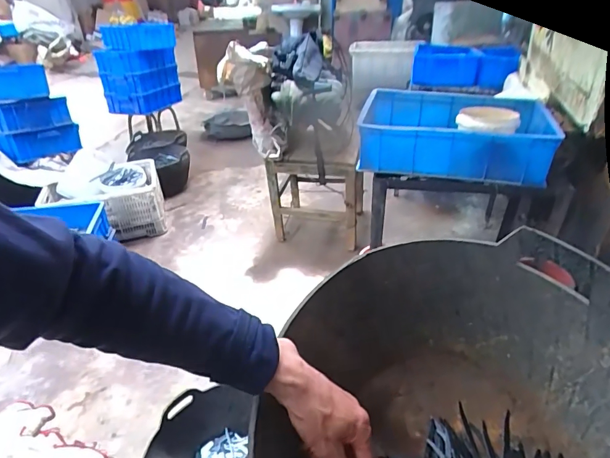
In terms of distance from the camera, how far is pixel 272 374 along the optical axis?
15.04 inches

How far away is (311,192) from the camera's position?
2.428m

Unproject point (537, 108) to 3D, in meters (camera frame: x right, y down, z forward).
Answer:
(0.706, -0.364, 1.250)

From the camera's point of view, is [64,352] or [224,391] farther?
[64,352]

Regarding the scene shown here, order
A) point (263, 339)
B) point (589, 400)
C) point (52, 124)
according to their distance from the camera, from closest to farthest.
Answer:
point (263, 339) < point (589, 400) < point (52, 124)

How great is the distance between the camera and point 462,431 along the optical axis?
0.558 m

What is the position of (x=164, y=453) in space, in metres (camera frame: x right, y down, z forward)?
(-0.367, 0.586, 1.076)

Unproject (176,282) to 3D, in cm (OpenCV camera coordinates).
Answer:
(-11.3, 4.7, 36.3)

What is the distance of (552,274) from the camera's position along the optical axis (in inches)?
18.61

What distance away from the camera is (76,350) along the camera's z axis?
161.7 cm

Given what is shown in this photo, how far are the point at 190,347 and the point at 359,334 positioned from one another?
0.906ft

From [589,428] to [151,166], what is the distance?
2.461m

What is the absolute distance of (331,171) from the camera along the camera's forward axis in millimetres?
1847

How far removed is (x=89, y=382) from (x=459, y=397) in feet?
4.538

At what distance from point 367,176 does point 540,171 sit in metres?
1.184

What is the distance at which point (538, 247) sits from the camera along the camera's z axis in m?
0.475

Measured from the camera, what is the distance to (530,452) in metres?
0.520

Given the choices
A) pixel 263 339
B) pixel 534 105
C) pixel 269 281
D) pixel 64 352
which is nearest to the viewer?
pixel 263 339

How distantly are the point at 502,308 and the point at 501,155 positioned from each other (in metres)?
0.672

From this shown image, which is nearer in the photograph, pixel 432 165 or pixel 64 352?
pixel 432 165

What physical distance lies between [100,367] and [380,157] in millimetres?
1253

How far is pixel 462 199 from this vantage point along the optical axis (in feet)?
7.744

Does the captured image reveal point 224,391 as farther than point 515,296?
Yes
